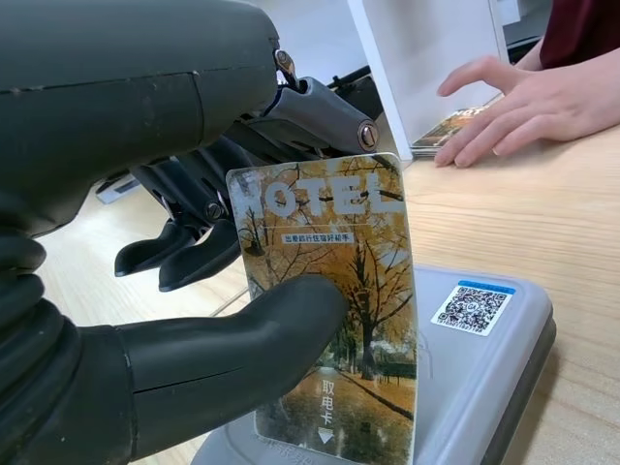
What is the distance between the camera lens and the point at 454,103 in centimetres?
39.2

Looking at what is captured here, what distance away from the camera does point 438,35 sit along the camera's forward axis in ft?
1.221

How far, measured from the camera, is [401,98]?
0.359 m

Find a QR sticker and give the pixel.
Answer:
(472, 306)

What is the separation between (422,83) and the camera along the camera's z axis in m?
0.368

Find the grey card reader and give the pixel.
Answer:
[494, 339]

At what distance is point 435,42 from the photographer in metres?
0.371

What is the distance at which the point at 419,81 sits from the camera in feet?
1.201

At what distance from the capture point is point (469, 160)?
298 millimetres
